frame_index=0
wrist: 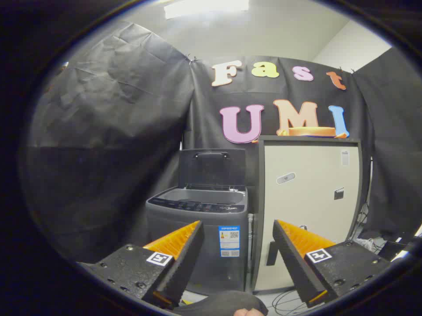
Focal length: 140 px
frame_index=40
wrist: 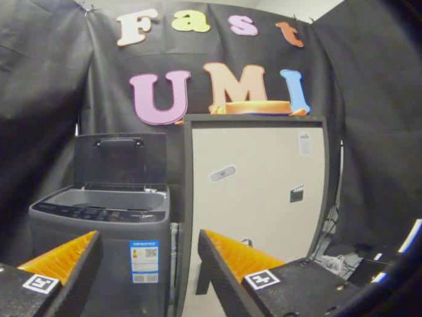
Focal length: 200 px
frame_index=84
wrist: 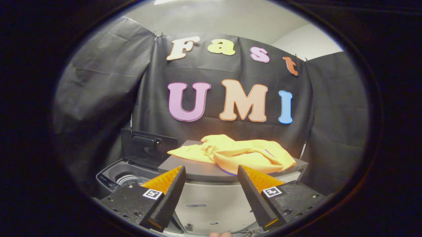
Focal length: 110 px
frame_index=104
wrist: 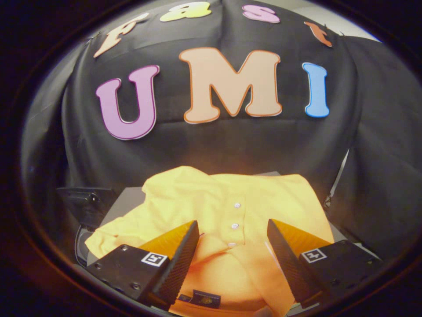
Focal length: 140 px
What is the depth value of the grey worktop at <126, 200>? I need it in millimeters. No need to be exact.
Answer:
Roughly 265 mm from the viewpoint.
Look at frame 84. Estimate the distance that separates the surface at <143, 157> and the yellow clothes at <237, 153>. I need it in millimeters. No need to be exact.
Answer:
About 511 mm.
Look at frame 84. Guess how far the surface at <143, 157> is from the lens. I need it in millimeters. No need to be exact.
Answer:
Maybe 461 mm.
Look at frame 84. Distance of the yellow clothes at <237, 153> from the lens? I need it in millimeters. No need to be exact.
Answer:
Approximately 209 mm.
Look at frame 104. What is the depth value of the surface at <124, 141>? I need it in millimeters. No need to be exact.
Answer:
509 mm.
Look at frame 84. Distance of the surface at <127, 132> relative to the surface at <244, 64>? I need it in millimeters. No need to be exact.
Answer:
Around 922 mm, point to point.
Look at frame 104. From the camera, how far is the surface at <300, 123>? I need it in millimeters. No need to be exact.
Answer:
Depth: 493 mm.
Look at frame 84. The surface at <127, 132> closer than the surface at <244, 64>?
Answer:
Yes
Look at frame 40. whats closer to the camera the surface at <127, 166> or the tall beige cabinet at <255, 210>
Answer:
Closer: the tall beige cabinet at <255, 210>
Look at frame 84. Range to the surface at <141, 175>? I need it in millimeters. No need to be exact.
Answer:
437 mm from the camera.
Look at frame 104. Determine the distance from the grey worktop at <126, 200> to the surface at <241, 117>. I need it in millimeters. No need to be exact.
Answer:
I'd say 442 mm.
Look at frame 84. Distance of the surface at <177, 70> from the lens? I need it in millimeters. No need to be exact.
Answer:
Its depth is about 671 mm.
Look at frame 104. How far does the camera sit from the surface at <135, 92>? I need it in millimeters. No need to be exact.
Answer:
Roughly 411 mm.
